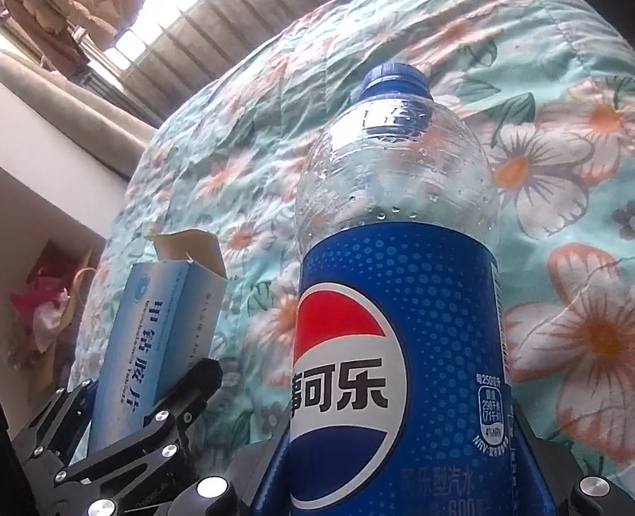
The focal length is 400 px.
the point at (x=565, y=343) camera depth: 4 inches
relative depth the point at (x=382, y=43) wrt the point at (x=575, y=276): 6 inches
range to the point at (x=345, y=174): 5 inches
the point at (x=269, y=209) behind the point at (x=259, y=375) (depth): 3 inches
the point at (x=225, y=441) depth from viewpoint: 8 inches
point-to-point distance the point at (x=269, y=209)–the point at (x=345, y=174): 6 inches
